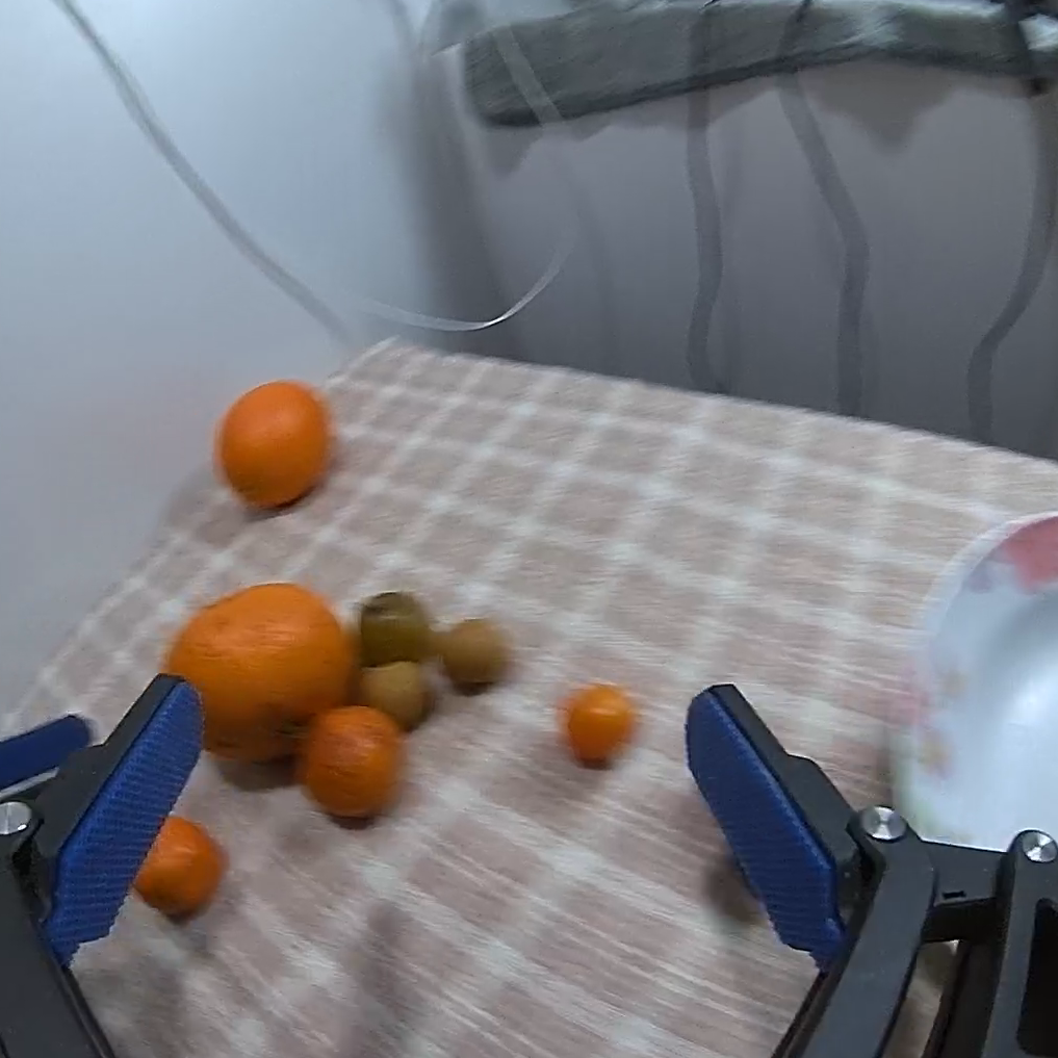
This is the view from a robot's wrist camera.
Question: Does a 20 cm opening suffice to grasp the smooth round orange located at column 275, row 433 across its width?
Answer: yes

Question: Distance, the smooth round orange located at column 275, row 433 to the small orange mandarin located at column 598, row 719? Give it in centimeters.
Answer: They're about 22.9 cm apart.

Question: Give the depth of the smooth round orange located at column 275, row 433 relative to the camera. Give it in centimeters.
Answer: Roughly 33.6 cm.

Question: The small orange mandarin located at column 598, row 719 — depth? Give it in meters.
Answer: I'd say 0.187 m.

